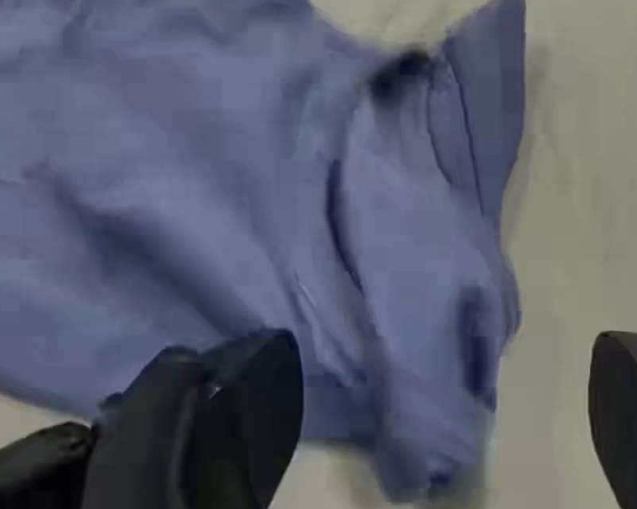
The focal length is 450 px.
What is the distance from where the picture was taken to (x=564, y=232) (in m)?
0.204

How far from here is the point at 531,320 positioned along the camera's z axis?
184 millimetres

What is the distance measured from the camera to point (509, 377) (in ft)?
0.570

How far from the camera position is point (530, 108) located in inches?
9.81

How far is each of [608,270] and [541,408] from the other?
0.079 m

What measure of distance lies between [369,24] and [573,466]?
0.308 meters

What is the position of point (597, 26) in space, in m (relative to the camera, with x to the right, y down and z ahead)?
(0.236, -0.191, 0.298)

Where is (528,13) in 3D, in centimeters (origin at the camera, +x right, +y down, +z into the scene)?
(17.3, -20.2, 31.0)

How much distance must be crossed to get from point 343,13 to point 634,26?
27.0 cm

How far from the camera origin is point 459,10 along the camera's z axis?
1.030ft

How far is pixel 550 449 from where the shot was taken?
0.156m

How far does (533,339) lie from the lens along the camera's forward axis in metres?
0.180

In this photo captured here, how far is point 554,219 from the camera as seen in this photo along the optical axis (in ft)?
0.682

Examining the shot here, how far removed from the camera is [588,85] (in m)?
0.258

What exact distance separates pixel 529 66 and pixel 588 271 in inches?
6.54

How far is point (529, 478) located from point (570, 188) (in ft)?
0.501

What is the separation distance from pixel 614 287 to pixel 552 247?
37 mm

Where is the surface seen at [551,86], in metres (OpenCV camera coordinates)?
(0.156, -0.110, 0.259)
